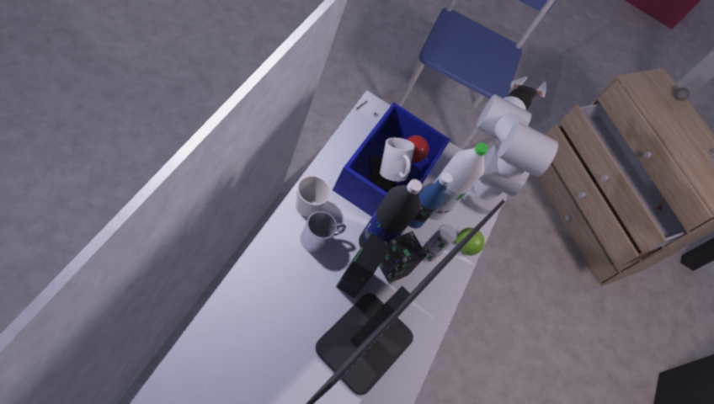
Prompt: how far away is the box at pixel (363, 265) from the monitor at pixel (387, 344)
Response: ~0.23 metres

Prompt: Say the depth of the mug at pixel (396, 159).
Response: ~1.55 metres

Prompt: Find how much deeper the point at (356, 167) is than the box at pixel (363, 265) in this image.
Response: ~0.34 metres

